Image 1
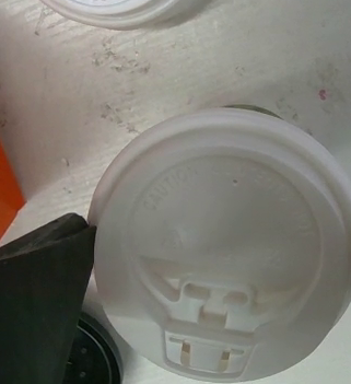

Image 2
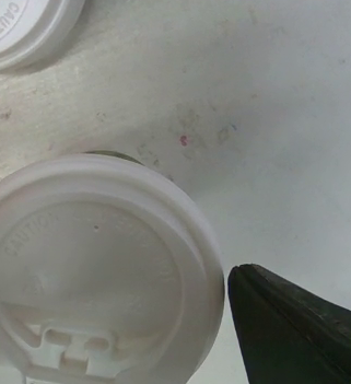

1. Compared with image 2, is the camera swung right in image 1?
no
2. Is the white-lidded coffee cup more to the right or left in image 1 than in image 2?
right
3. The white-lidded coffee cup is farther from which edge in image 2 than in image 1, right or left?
right
